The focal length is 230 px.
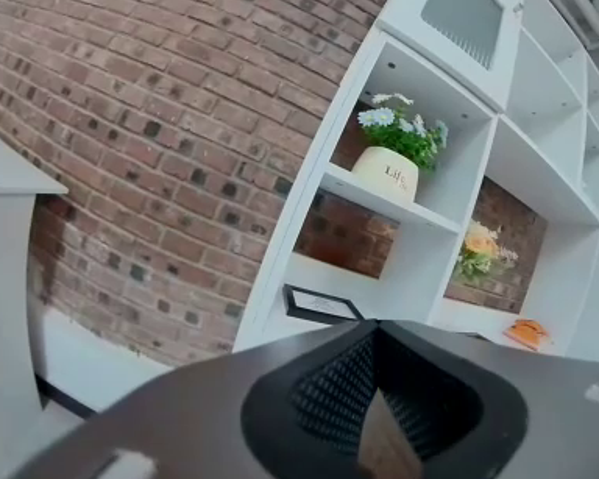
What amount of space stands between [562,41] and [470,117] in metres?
0.741

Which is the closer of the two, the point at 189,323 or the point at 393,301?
the point at 393,301

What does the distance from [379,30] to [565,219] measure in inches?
36.81

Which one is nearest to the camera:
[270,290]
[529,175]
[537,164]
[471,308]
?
[270,290]

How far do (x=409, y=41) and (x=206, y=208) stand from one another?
580mm

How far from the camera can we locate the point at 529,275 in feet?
2.465

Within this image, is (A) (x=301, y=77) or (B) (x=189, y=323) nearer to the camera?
(A) (x=301, y=77)

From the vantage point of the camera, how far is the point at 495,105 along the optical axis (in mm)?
292

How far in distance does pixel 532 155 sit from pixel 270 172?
0.663 m

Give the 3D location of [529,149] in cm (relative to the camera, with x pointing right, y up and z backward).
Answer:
(50.1, 19.7, -33.2)

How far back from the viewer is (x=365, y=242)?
0.657m

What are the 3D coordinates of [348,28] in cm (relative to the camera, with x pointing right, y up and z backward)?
(10.4, 63.5, -54.2)

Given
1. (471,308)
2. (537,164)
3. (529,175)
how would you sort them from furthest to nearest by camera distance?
1. (471,308)
2. (529,175)
3. (537,164)

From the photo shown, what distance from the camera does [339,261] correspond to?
2.159ft

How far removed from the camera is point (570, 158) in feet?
1.203

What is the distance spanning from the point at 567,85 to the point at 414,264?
0.734m

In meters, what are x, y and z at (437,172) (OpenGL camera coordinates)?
(0.291, 0.143, -0.430)

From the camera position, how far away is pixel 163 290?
2.108ft

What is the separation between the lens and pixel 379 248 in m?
0.664

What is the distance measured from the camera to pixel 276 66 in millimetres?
558

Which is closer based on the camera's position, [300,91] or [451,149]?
[451,149]

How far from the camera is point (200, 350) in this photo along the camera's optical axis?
0.677m

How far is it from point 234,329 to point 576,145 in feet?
3.817
